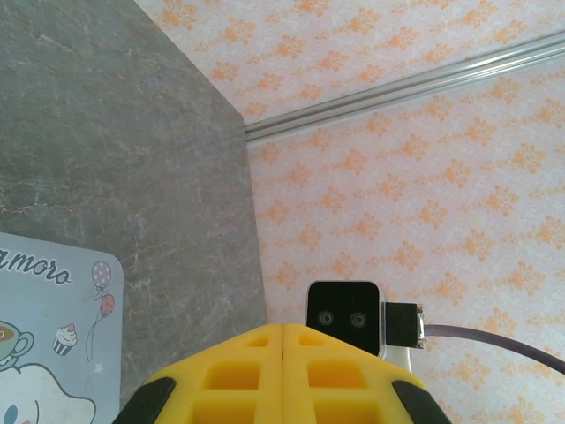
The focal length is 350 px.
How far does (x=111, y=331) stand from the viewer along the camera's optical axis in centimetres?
21.8

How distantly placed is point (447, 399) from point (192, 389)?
0.68 metres

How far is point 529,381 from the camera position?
1.855 ft

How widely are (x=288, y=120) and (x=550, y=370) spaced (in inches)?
26.23

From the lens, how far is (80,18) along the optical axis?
0.35 m

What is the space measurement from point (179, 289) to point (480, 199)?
22.01 inches

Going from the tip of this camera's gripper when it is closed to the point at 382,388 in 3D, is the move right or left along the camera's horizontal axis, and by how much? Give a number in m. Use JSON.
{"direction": "right", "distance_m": 0.017}

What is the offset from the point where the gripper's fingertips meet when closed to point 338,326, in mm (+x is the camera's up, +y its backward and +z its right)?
(-27, -94, 31)

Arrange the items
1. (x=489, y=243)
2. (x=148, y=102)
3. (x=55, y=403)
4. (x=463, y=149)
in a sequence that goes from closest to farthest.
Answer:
1. (x=55, y=403)
2. (x=148, y=102)
3. (x=489, y=243)
4. (x=463, y=149)

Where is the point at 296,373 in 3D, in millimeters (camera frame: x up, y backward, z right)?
(-31, -66, 3)

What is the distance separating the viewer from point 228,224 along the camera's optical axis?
1.936ft

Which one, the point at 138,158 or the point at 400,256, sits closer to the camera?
the point at 138,158

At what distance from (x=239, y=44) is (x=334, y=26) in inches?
6.14

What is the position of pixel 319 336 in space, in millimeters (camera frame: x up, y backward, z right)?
(-29, -83, 10)

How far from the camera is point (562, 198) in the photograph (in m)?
0.60

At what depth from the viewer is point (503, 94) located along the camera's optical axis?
26.21 inches

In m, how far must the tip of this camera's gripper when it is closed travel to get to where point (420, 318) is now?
0.13

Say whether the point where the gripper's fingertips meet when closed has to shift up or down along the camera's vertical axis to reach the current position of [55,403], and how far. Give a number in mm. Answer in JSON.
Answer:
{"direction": "down", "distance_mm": 63}

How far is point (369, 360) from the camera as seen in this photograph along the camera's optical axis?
2.79 inches

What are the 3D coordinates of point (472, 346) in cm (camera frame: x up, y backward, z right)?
(-23.3, -60.0, 33.9)

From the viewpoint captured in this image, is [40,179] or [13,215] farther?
[40,179]

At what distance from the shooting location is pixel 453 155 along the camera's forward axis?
677mm

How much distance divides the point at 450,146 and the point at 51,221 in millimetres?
675

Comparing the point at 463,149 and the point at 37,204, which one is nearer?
the point at 37,204

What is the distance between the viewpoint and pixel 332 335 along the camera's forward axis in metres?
0.19

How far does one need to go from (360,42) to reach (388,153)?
0.742ft

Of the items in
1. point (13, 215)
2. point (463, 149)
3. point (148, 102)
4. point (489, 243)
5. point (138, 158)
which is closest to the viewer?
point (13, 215)
